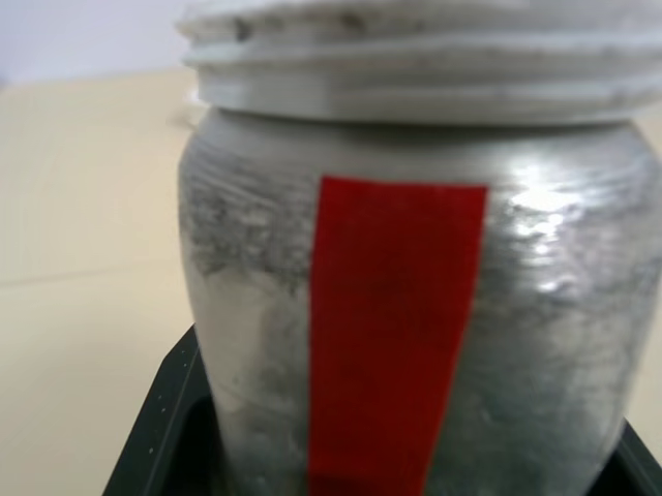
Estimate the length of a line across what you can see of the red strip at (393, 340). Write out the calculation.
True size ≈ 2.1 cm
Edge pixels: (312, 331), (459, 348)
Apparent size = √((459 - 312)² + (348 - 331)²) = 148 px
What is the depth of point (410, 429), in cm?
5.2
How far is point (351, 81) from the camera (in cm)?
12.2
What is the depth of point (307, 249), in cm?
7.5
